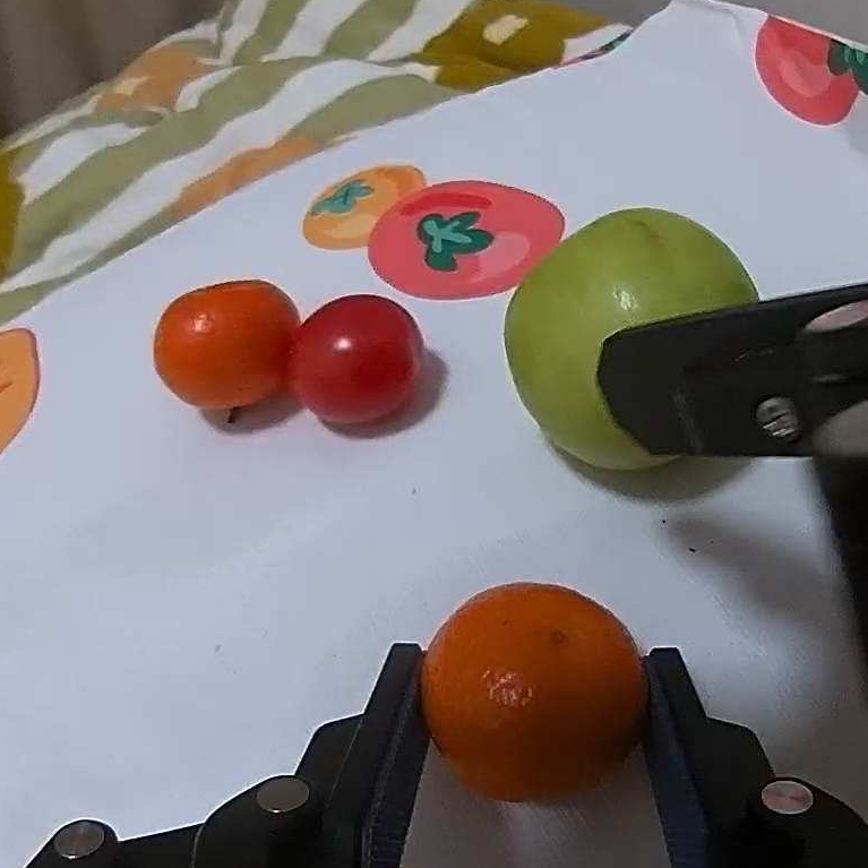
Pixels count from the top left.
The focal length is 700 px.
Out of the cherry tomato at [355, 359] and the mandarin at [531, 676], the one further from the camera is the cherry tomato.
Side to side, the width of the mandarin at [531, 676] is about 3.4 cm.
